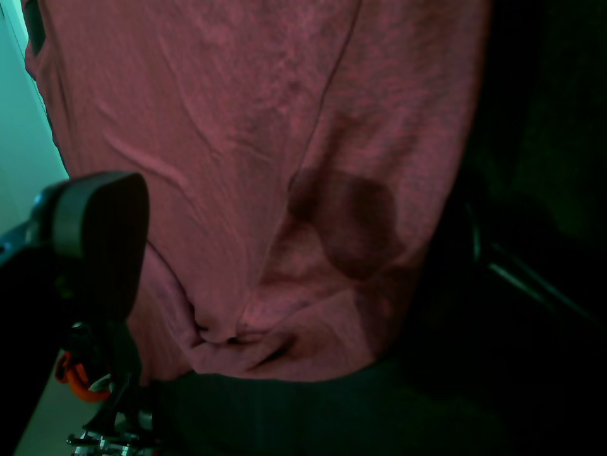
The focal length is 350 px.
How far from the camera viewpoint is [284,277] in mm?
156

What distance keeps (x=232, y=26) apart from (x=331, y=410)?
0.580ft

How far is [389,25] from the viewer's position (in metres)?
0.09

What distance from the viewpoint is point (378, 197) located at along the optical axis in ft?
0.36

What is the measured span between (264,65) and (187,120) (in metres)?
0.07

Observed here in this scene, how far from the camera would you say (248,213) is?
0.17 metres

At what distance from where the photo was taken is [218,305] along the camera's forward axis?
0.720 ft

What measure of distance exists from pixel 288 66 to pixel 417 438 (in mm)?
144

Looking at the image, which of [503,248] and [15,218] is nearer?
[503,248]

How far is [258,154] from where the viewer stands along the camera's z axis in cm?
14.9

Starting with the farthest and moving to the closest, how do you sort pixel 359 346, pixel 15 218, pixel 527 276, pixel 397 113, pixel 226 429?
pixel 15 218 > pixel 226 429 > pixel 359 346 > pixel 397 113 > pixel 527 276

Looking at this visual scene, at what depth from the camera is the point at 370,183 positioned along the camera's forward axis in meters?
0.11

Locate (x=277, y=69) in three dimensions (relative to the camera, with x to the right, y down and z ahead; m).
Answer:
(-0.010, -0.058, 0.126)

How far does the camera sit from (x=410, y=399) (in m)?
0.13

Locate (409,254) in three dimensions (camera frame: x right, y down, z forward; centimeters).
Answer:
(3.0, 0.8, 10.3)

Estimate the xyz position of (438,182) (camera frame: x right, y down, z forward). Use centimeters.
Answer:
(3.5, -1.2, 9.4)

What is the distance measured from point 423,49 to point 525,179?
1.52 inches

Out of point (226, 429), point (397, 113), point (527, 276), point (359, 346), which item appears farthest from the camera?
point (226, 429)

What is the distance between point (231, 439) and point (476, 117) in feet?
1.01

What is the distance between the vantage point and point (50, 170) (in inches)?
27.14

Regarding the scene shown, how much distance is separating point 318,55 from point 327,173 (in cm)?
3.7

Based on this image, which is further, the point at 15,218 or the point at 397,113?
the point at 15,218

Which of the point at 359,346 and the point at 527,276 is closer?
the point at 527,276
